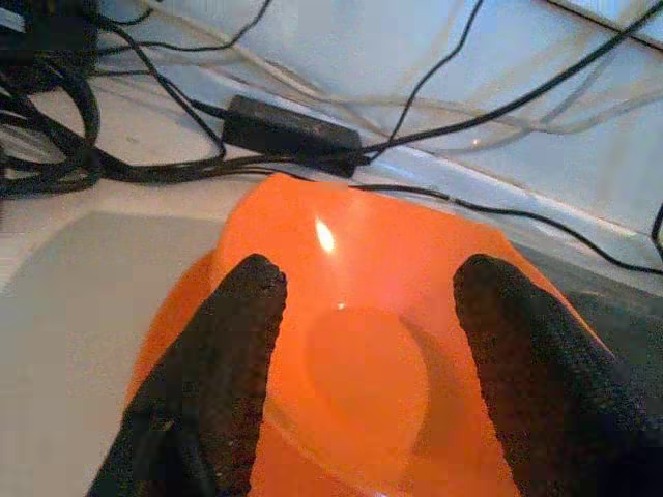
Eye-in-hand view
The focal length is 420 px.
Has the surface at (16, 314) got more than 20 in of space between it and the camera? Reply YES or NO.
NO

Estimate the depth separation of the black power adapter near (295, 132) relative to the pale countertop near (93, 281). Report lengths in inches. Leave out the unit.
7

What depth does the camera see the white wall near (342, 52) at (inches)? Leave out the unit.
16

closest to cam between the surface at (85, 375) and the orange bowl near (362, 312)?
surface at (85, 375)

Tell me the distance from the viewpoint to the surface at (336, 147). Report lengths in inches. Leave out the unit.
16

